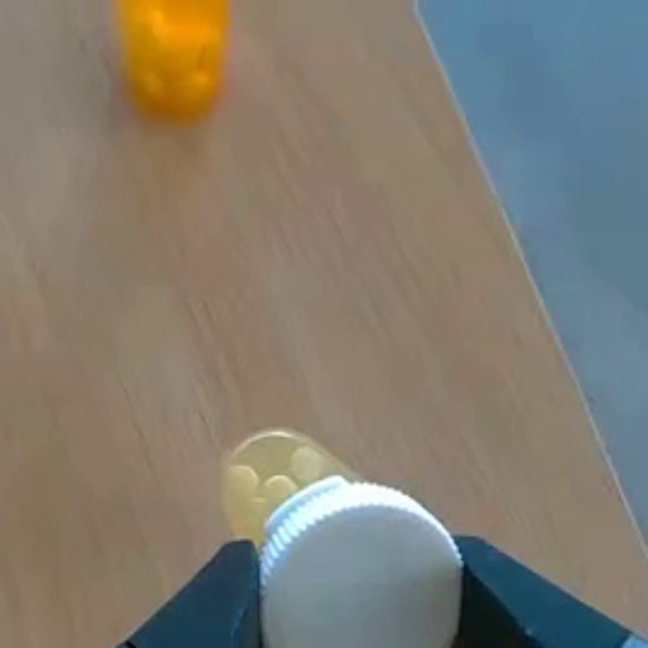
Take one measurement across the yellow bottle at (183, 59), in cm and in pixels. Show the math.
Real span ≈ 2.0 cm
Endpoints: (124, 59), (222, 59)
Apparent span = 222 - 124 = 98 px
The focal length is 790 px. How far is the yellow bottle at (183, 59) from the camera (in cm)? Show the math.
Depth = focal length * real span / apparent span = 790 * 2.0 / 98 = 16.1 cm
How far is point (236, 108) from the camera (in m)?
0.177
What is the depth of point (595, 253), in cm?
125.3
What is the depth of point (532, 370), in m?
0.185
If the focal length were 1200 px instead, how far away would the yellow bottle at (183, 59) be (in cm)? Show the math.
Depth = focal length * real span / apparent span = 1200 * 2.0 / 98 = 24.5 cm
